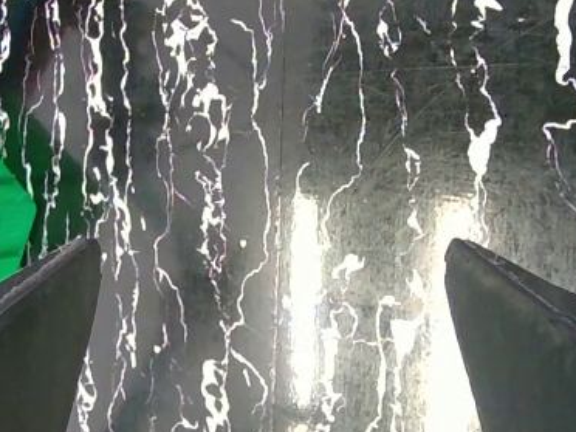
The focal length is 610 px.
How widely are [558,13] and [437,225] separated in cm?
11.6

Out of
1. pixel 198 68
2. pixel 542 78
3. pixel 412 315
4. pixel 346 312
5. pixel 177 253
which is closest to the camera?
pixel 542 78

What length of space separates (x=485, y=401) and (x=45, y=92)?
50.3cm

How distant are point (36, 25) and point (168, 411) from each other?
354mm

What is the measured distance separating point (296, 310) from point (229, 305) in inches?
2.23

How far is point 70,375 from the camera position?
0.131 metres

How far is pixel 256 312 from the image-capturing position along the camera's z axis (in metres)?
0.398

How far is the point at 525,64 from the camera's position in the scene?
280mm

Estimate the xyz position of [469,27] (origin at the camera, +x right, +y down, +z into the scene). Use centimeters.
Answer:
(8.9, -9.3, 29.4)

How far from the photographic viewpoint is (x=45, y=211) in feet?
1.795

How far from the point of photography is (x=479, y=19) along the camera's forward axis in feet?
0.954

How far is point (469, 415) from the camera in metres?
0.314

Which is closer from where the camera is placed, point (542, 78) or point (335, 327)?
point (542, 78)

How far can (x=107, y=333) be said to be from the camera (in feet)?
1.647

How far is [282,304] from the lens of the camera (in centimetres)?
38.5

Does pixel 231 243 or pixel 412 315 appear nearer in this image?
pixel 412 315

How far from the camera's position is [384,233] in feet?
1.097

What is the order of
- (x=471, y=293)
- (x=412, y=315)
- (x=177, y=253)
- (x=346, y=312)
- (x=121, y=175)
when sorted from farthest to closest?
(x=121, y=175) → (x=177, y=253) → (x=346, y=312) → (x=412, y=315) → (x=471, y=293)

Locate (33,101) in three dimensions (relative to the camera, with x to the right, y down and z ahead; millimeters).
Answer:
(-235, -106, 547)

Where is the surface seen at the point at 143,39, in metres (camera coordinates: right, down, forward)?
(-0.108, -0.132, 0.444)

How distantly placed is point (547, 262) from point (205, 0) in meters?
0.270

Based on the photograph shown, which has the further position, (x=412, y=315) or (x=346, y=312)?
(x=346, y=312)

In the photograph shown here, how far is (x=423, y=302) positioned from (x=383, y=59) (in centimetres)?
13.2
